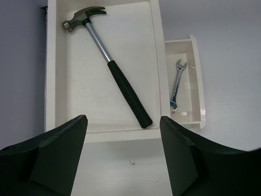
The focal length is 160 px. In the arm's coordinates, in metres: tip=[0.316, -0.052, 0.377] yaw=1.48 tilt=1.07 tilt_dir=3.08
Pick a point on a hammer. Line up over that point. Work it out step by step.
Hammer: at (122, 85)
Where the gripper would land: (129, 123)
Gap right in the image ≈ -0.011 m
Gap up in the image ≈ 0.062 m
Image right, in the arm's axes = (cos(yaw), sin(yaw)) = (cos(1.48), sin(1.48)) = (0.091, 0.996)
Image up, in the arm's axes = (-sin(yaw), cos(yaw)) = (-0.996, 0.091)
Move = gap right × image right + gap up × image up = -0.011 × (0.091, 0.996) + 0.062 × (-0.996, 0.091) = (-0.063, -0.005) m
New position = tip + move = (0.316, -0.052) + (-0.063, -0.005) = (0.253, -0.057) m
Length of the move = √((-0.063)² + (-0.005)²) = 0.063 m
Lined up before moving (within 0.02 m)? 0.063 ≥ 0.02, so no
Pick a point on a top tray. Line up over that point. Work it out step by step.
Top tray: at (51, 82)
Where the gripper would land: (129, 123)
Gap right in the image ≈ -0.123 m
Gap up in the image ≈ 0.063 m
Image right, in the arm's axes = (cos(yaw), sin(yaw)) = (cos(1.48), sin(1.48)) = (0.091, 0.996)
Image up, in the arm's axes = (-sin(yaw), cos(yaw)) = (-0.996, 0.091)
Move = gap right × image right + gap up × image up = -0.123 × (0.091, 0.996) + 0.063 × (-0.996, 0.091) = (-0.074, -0.117) m
New position = tip + move = (0.316, -0.052) + (-0.074, -0.117) = (0.242, -0.169) m
Length of the move = √((-0.074)² + (-0.117)²) = 0.138 m
Lined up before moving (within 0.02 m)? 0.138 ≥ 0.02, so no
